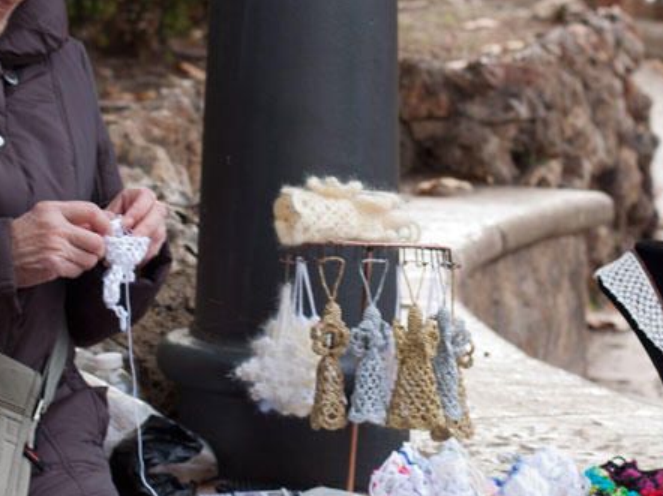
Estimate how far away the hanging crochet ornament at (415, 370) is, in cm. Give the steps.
Edge pixels: (417, 306), (409, 430)
Real span ≈ 21.4 cm
Apparent span = sqrt((417 - 409)^2 + (430 - 306)^2) = 124 px
Focal length ≈ 2170 px
Depth = focal length * real span / apparent span = 2170 * 21.4 / 124 = 374.5 cm
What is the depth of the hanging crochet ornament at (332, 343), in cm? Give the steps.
Edge pixels: (332, 256), (327, 431)
Real span ≈ 30.4 cm
Apparent span = sqrt((332 - 327)^2 + (431 - 256)^2) = 175 px
Depth = focal length * real span / apparent span = 2170 * 30.4 / 175 = 377.0 cm
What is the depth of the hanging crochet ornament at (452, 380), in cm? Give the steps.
Edge pixels: (453, 310), (453, 436)
Real span ≈ 21.9 cm
Apparent span = 436 - 310 = 126 px
Depth = focal length * real span / apparent span = 2170 * 21.9 / 126 = 377.2 cm
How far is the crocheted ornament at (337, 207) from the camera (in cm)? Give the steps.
Edge pixels: (273, 222), (416, 220)
Real span ≈ 25.2 cm
Apparent span = sqrt((416 - 273)^2 + (222 - 220)^2) = 143 px
Depth = focal length * real span / apparent span = 2170 * 25.2 / 143 = 382.4 cm
